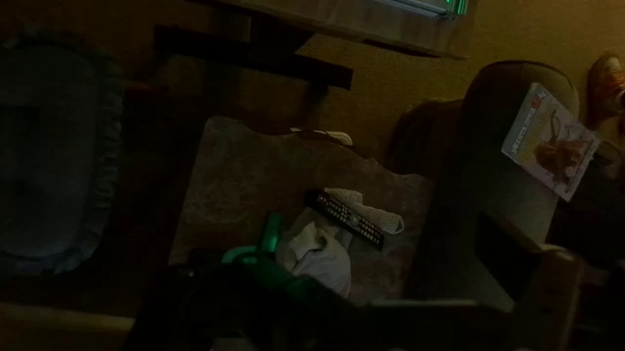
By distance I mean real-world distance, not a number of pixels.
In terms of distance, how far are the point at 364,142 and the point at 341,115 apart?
0.418 ft

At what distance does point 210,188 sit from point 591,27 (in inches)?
64.30

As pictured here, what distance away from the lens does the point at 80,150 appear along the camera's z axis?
0.74 metres

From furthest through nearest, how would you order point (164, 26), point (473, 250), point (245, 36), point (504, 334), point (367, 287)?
point (245, 36) > point (164, 26) > point (367, 287) > point (473, 250) > point (504, 334)

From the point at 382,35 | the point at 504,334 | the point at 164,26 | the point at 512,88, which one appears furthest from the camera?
the point at 164,26

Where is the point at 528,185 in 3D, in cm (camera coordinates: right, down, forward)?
(42.7, 1.5, 71.5)

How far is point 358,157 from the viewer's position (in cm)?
76.9

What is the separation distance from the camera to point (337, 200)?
72.5cm

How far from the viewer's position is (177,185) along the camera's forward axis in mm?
1137

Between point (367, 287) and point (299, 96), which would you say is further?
point (299, 96)

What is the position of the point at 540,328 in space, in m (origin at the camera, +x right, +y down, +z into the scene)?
(0.049, 0.033, 0.077)

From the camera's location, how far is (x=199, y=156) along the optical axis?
0.69 m

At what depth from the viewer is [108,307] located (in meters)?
1.14

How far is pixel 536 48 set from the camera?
4.564ft

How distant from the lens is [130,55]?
1.05m

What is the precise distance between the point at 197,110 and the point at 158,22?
0.27 meters

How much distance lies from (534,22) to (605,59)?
0.34m

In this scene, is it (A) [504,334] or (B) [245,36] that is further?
(B) [245,36]

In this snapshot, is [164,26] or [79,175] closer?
[79,175]

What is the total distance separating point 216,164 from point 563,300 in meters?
0.66

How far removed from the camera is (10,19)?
97.2cm

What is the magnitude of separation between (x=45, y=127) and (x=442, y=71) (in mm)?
1200

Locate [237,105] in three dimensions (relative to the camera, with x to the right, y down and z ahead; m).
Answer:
(-0.247, -0.230, 1.144)
